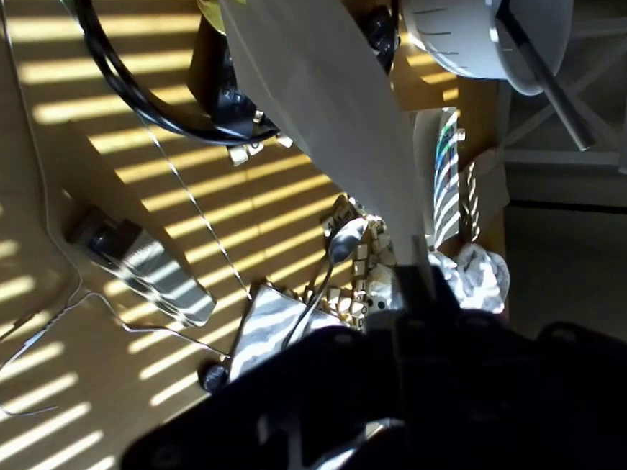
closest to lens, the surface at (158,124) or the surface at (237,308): the surface at (158,124)
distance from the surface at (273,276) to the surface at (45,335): 0.242 metres
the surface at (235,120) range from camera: 0.506 metres
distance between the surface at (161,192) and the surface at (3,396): 0.206 metres
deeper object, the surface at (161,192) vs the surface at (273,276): the surface at (273,276)
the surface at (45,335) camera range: 0.427 metres
